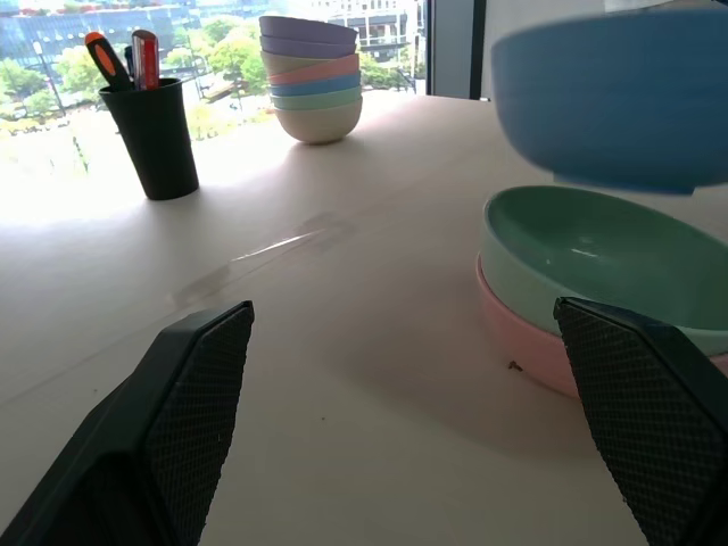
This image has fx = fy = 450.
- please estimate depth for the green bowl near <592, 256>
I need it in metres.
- 0.278 m
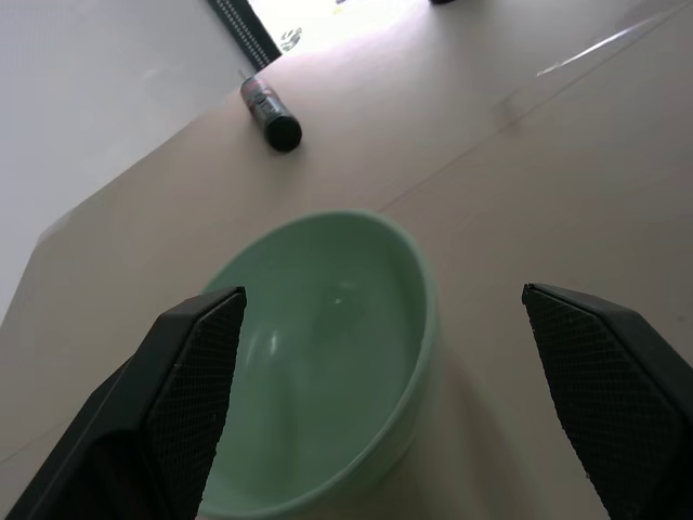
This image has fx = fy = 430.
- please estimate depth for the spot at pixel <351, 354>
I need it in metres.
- 0.200 m
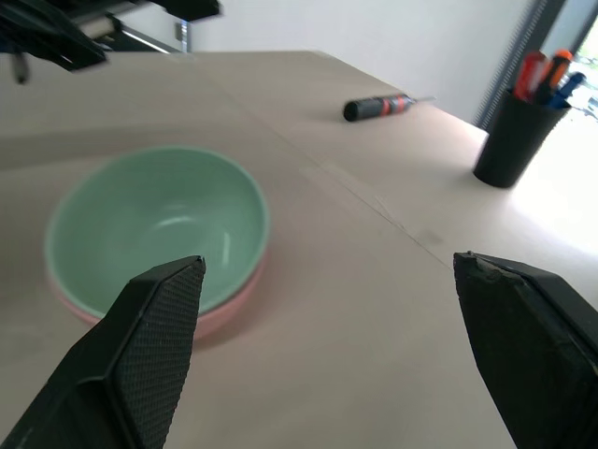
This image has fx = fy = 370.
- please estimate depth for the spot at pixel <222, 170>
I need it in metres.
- 0.270 m
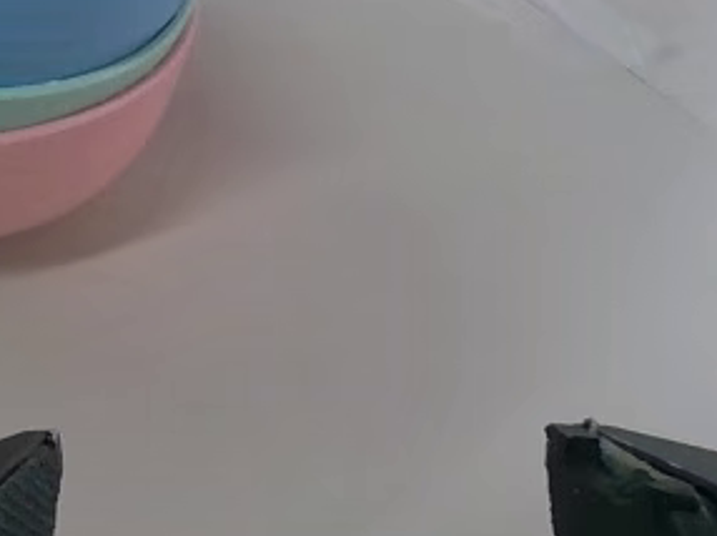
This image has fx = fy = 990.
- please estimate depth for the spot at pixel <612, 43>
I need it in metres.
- 0.387 m
